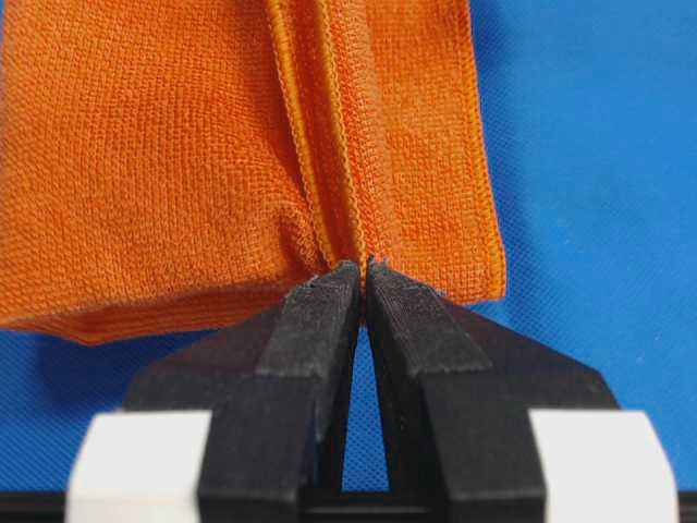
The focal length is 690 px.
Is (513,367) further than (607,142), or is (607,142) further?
(607,142)

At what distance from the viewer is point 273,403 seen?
0.07 metres

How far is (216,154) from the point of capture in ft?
0.55

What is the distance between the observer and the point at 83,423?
189 mm

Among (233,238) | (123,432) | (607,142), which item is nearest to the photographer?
(123,432)

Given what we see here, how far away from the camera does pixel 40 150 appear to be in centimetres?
16.8

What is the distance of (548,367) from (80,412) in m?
0.15

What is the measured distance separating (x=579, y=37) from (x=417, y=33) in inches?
2.41

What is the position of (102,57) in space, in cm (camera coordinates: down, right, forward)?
(-5.0, -5.9, 17.4)

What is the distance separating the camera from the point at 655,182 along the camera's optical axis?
206mm

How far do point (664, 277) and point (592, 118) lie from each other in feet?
0.17

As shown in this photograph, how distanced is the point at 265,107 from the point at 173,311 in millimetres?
57

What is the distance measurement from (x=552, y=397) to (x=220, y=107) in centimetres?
12.2

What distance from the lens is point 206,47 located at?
0.583 feet

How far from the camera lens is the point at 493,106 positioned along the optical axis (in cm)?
21.1

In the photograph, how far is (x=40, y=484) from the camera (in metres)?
0.18

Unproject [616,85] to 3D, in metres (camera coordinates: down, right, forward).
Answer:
(-0.053, 0.087, 0.214)

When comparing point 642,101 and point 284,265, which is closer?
point 284,265

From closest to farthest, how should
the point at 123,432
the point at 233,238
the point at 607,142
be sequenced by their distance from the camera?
the point at 123,432
the point at 233,238
the point at 607,142

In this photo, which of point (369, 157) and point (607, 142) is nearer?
point (369, 157)

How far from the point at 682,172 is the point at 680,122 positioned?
1.6cm

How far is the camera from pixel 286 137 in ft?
0.56

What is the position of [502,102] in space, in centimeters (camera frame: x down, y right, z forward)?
(-4.7, 5.1, 21.2)
